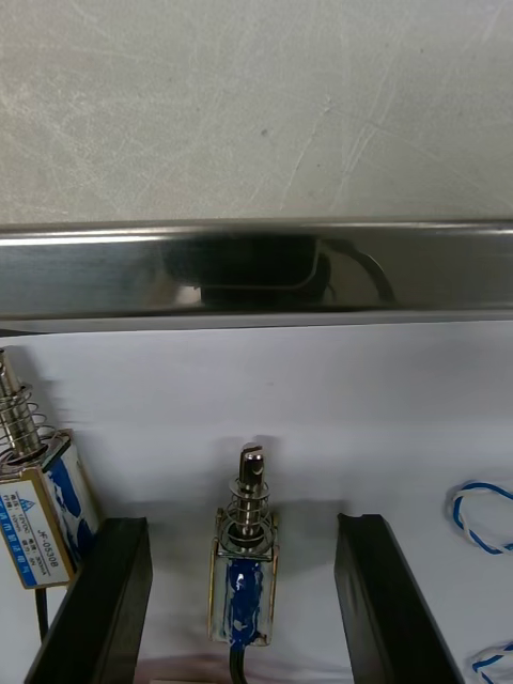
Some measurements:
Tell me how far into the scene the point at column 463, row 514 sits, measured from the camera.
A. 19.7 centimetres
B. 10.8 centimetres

B

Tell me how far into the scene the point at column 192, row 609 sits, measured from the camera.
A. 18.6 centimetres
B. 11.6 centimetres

B

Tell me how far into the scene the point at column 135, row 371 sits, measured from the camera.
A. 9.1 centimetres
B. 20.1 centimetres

A

